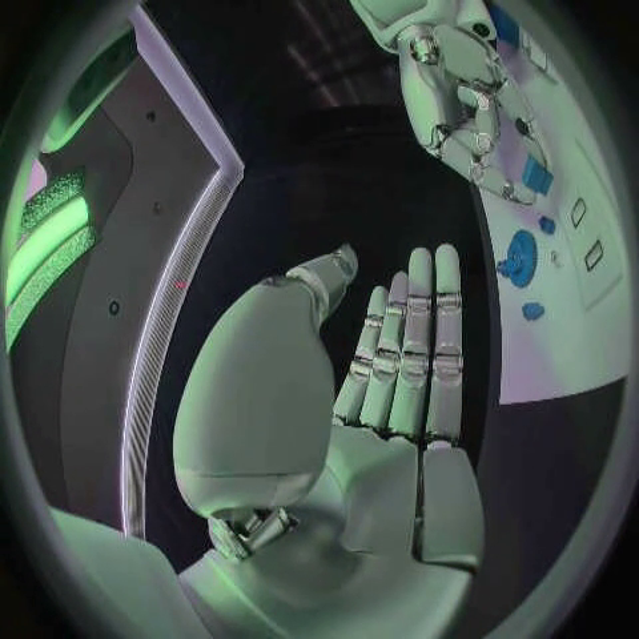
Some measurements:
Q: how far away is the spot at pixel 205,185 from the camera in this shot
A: Maybe 124.8 cm.
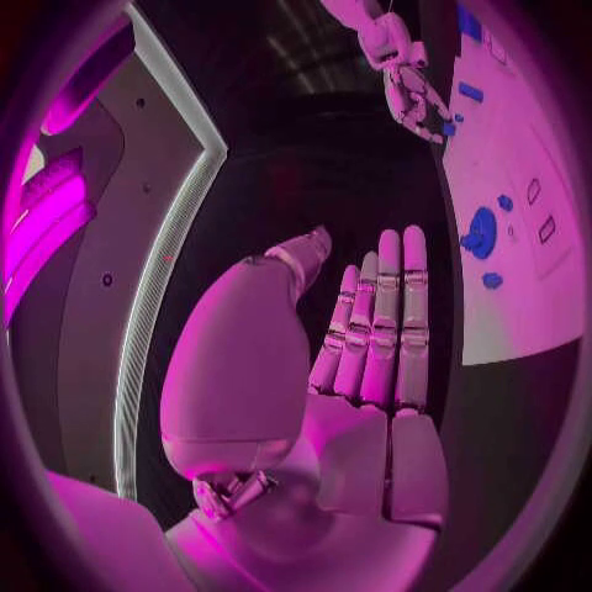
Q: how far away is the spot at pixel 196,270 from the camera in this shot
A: Maybe 100.9 cm.
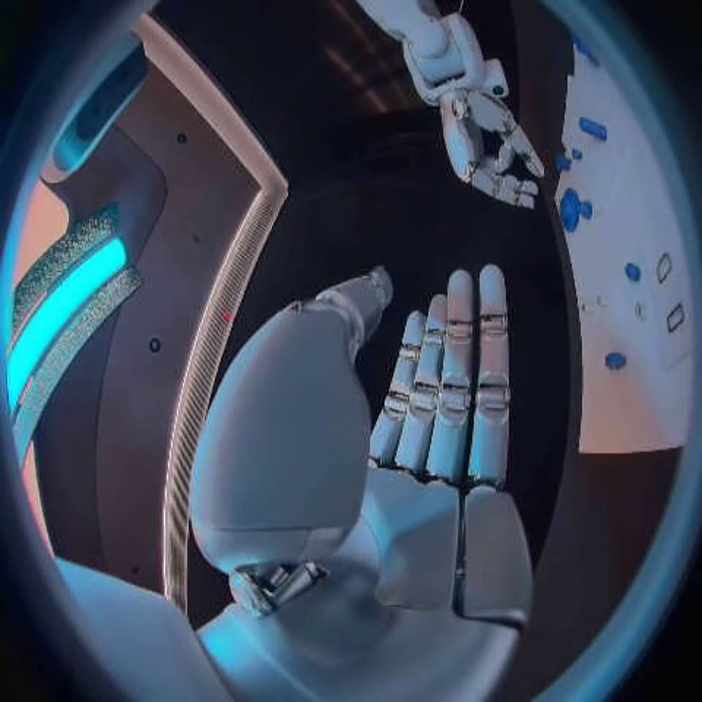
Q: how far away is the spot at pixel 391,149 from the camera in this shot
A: Maybe 111.4 cm.
